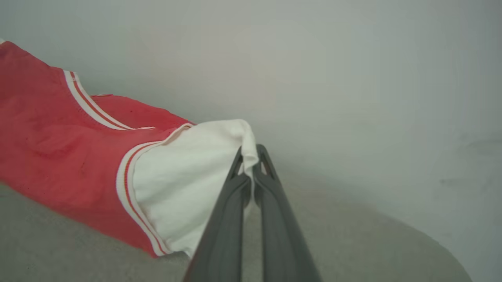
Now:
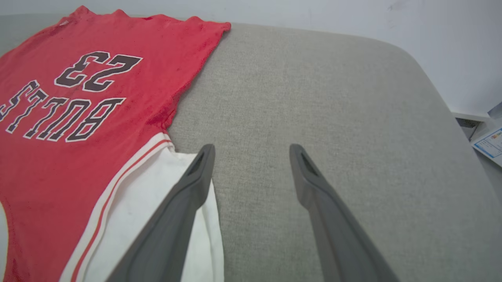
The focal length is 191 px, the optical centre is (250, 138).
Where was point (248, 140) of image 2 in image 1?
out of view
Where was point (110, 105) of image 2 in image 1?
out of view
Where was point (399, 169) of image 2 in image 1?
out of view
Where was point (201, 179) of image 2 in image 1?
on the gripper
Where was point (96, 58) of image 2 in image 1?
out of view
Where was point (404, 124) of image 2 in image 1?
out of view
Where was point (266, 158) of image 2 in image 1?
out of view
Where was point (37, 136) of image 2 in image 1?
out of view
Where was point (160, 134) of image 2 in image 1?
out of view
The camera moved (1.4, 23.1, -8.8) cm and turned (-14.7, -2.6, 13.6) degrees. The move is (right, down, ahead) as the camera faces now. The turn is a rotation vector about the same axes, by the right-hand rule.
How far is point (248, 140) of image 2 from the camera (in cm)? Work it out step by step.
In image 1: out of view, so can't triangulate
Estimated depth ≈ 21.0 cm
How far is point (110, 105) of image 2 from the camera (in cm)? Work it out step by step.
In image 1: out of view, so can't triangulate
Estimated depth ≈ 22.7 cm
